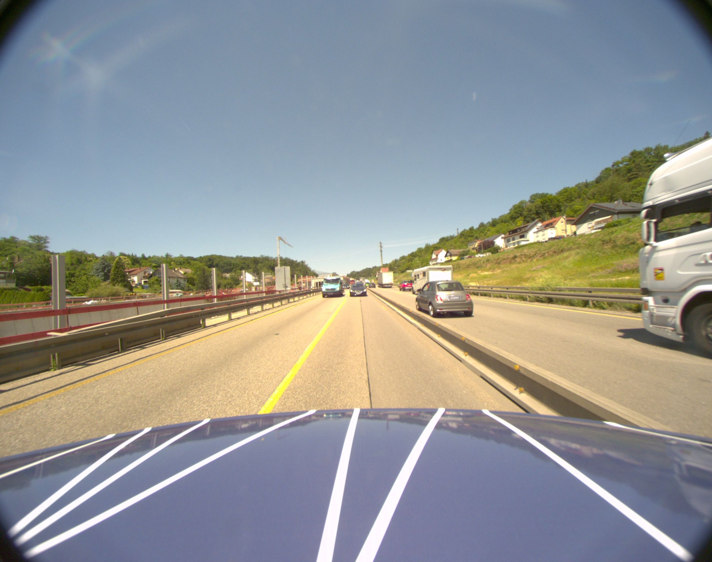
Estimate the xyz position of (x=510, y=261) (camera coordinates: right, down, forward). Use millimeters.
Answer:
(40256, -5788, 65868)

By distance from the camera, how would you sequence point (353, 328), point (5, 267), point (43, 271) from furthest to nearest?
1. point (43, 271)
2. point (5, 267)
3. point (353, 328)

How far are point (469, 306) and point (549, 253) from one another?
5924cm

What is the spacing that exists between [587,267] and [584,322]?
87.4ft

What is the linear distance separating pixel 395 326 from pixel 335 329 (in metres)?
2.13

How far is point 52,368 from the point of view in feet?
16.3

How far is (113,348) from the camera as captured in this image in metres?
6.34

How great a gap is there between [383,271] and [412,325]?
52.0m

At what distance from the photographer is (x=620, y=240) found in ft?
103

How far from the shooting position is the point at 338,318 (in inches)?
454

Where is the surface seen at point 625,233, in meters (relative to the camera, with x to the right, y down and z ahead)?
(35.10, -6.61, 32.69)

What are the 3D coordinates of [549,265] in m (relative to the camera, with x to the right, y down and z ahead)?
(30.68, -2.90, 39.86)

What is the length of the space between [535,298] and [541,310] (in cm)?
225

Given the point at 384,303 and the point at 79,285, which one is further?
the point at 79,285

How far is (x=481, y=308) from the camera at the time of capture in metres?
8.13

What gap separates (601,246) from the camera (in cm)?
3435

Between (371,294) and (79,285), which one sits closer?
(371,294)

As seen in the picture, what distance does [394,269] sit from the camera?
195ft

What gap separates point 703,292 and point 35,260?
123628 millimetres

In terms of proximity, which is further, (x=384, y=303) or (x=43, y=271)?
(x=43, y=271)

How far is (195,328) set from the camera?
943cm

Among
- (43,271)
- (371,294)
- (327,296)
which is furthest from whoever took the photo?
(43,271)

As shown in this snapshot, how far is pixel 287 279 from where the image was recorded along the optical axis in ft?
71.3
